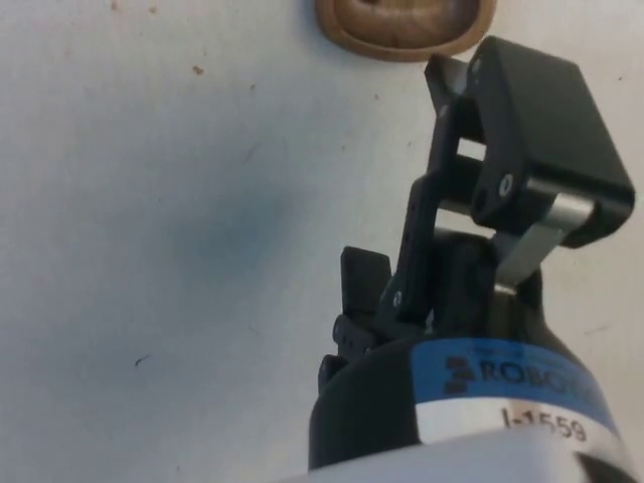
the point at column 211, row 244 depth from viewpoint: 14.0 inches.
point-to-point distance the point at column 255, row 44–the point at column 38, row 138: 4.8 inches.
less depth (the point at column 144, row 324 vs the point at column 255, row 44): The point at column 255, row 44.
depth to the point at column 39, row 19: 10.9 inches.
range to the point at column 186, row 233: 13.8 inches.
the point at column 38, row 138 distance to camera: 12.3 inches.
